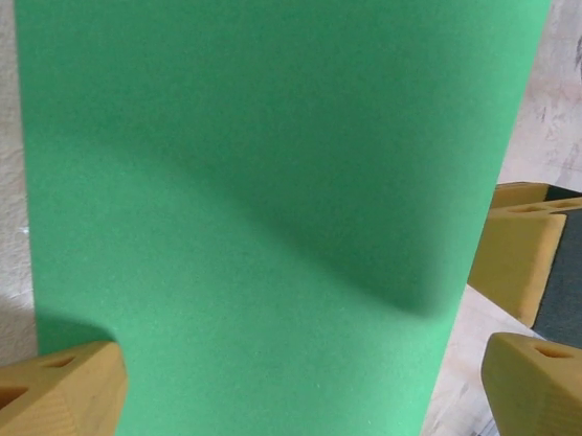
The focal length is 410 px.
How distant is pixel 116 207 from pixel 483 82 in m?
0.099

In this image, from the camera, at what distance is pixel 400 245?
0.118m

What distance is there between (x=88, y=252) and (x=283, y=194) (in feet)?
0.145

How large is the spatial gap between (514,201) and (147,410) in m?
0.166

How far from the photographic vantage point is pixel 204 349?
0.103 m

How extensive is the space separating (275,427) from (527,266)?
8.9cm

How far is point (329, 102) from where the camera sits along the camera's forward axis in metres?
0.097

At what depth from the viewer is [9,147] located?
0.068 meters

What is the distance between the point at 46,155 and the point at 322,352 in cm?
8.8

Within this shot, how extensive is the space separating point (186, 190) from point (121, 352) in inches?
1.58

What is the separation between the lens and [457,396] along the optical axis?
0.378 meters

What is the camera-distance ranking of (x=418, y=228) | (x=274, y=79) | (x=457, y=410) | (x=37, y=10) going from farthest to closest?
(x=457, y=410), (x=418, y=228), (x=274, y=79), (x=37, y=10)

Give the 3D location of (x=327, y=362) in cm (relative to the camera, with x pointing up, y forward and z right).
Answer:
(-4.3, 12.2, 1.1)

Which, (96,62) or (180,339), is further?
(180,339)

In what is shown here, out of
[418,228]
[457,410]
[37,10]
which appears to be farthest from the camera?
[457,410]

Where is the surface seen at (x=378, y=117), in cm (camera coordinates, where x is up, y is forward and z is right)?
(2.6, 10.3, 2.2)

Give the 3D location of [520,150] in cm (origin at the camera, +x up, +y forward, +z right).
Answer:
(4.8, 28.2, 16.2)

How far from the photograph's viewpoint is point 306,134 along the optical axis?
3.80 inches

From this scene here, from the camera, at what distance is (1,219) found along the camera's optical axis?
70 mm

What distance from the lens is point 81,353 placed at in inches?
3.31

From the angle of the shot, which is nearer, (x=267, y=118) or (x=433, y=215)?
(x=267, y=118)

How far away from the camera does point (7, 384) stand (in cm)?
7.4

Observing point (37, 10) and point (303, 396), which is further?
point (303, 396)
